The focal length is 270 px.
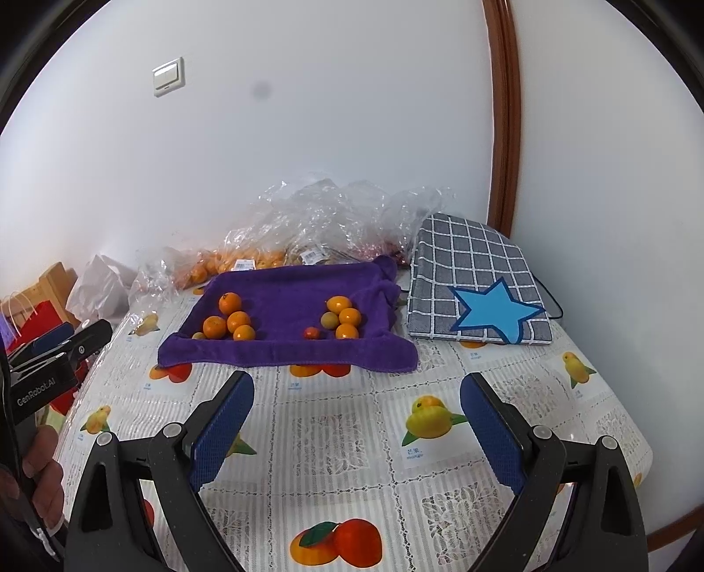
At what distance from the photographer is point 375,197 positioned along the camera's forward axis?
0.473 metres

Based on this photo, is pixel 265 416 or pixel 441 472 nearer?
pixel 441 472

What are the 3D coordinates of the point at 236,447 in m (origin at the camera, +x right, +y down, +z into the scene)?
(-0.135, 0.167, 0.251)

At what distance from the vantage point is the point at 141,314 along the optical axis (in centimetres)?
43.8

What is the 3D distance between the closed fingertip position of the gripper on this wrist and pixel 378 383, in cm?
21.1

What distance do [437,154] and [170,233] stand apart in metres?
0.719

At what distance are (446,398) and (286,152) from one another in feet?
1.883

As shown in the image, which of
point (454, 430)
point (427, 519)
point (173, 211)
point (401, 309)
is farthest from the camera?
point (173, 211)

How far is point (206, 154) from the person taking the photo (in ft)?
1.651

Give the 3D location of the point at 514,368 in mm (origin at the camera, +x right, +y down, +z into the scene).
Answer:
(217, 96, 319)

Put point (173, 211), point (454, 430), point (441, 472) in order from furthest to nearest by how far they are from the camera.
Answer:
point (173, 211)
point (454, 430)
point (441, 472)

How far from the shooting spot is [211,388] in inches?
12.74

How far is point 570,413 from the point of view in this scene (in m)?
0.237

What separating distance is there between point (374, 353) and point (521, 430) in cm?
27.0

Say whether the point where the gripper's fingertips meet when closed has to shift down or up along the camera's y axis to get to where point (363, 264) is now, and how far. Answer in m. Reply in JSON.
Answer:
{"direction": "up", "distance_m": 0.101}

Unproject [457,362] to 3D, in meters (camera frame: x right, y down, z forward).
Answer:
(0.136, 0.086, 0.340)

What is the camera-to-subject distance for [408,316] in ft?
1.325

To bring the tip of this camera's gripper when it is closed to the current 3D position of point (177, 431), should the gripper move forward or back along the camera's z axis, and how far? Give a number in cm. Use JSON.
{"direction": "back", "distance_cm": 6.5}

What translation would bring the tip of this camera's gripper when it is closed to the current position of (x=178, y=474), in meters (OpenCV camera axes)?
(-0.047, 0.009, -0.081)

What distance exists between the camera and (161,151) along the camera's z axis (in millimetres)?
468

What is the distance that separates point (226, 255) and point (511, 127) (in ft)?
2.470

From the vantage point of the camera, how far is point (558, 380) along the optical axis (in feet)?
0.924

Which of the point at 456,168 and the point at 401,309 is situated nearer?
the point at 401,309

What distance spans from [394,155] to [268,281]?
0.399 metres

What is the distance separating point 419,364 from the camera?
345 mm

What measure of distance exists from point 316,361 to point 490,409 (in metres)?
0.296

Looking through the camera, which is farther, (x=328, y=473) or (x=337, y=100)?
(x=337, y=100)
